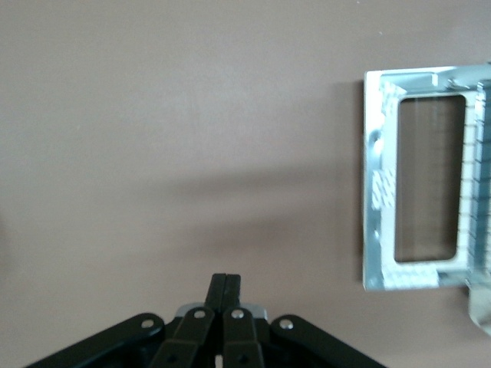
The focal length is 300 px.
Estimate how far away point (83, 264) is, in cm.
42.1
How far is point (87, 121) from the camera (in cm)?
39.1
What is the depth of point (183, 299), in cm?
43.6
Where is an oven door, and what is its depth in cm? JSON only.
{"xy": [377, 185], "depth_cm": 38.6}
